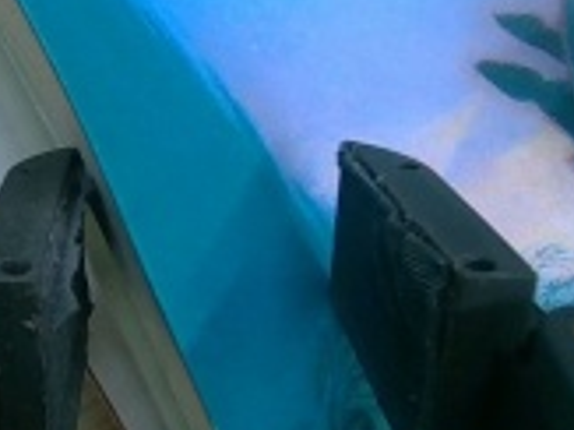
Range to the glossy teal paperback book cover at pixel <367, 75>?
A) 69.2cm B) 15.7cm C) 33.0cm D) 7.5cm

B) 15.7cm

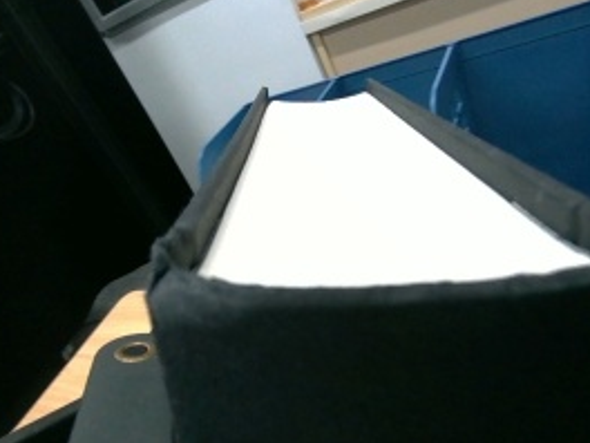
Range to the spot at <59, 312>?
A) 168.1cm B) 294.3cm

A) 168.1cm

